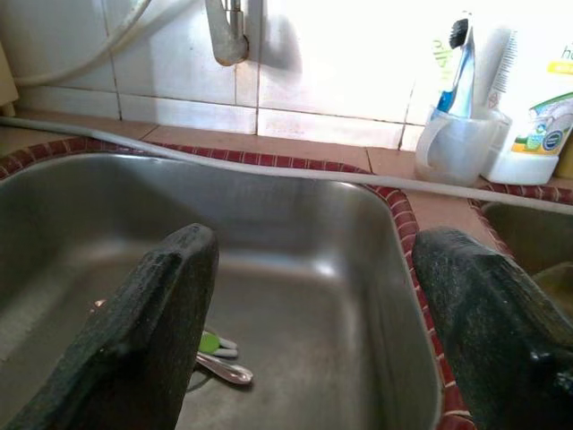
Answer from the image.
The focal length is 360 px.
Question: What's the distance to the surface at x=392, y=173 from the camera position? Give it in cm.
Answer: 41.7 cm

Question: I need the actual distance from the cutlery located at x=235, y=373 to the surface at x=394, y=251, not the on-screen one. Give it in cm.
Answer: 19.3 cm

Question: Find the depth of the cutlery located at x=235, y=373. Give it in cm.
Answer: 35.0 cm

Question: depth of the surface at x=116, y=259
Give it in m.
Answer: 0.464 m

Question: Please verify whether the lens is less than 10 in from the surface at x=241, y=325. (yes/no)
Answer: no

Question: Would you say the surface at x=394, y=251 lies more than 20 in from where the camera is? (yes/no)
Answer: no

